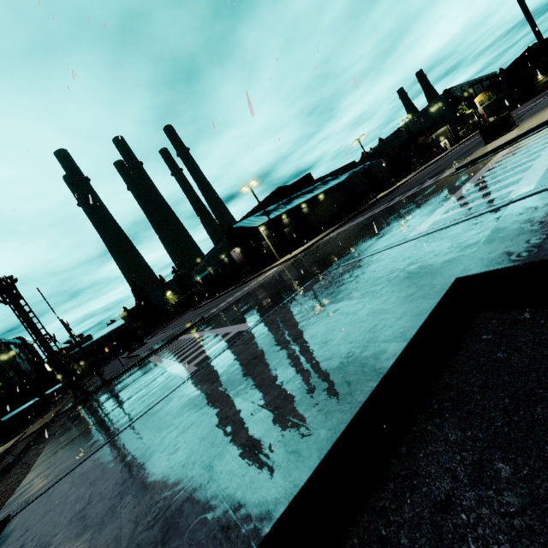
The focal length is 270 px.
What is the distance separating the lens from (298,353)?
3975mm

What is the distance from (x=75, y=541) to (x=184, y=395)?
101 inches

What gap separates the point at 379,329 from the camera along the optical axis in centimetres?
323

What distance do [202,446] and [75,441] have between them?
820cm

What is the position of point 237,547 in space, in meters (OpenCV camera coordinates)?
(-0.23, 1.70, 1.70)

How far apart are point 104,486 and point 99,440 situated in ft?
13.9

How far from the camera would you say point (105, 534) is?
262cm

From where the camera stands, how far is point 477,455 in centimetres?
186

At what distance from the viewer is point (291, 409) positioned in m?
2.75

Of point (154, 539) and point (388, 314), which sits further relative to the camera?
point (388, 314)

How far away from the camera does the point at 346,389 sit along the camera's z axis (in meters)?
2.54

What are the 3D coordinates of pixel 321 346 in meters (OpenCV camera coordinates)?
(0.65, 0.99, 3.73)

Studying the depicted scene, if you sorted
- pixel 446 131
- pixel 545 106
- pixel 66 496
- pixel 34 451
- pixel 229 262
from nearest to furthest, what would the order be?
1. pixel 66 496
2. pixel 34 451
3. pixel 545 106
4. pixel 229 262
5. pixel 446 131

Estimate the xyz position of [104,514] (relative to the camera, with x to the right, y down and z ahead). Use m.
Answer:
(-1.85, 2.61, 2.98)

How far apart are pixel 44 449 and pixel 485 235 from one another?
15.1 meters

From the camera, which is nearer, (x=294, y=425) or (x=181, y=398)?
(x=294, y=425)

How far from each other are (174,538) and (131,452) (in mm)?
2631

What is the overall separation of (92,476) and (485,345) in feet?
18.4

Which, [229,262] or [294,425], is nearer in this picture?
[294,425]

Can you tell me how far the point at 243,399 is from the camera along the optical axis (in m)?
3.61

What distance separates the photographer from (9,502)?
6.52m

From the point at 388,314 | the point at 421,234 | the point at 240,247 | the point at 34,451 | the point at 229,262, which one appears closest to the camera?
the point at 388,314

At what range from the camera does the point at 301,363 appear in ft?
11.8
